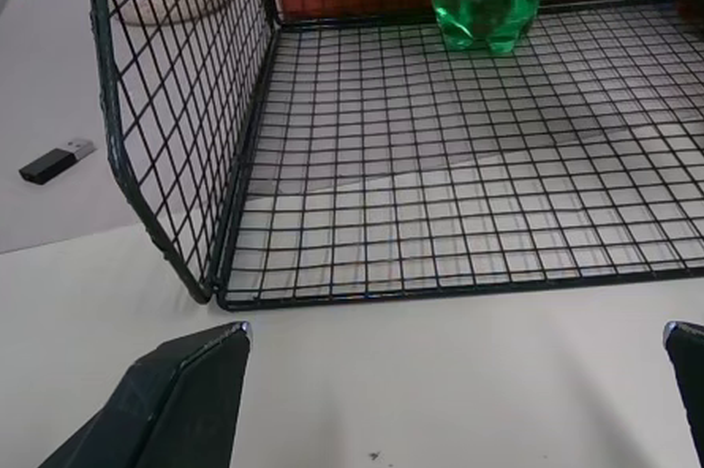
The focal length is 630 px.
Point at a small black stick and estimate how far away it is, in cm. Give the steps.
Pixel: (56, 165)
Edge pixels: (27, 179), (90, 140)
Span in the image = sqrt((90 - 27)^2 + (179 - 140)^2) = 74 px
Real span ≈ 3.6 cm
Distance from the camera = focal length * real span / span in the image = 630 * 3.6 / 74 = 30.6 cm
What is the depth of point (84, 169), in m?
0.306
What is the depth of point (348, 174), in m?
0.288
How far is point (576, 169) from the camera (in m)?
0.276
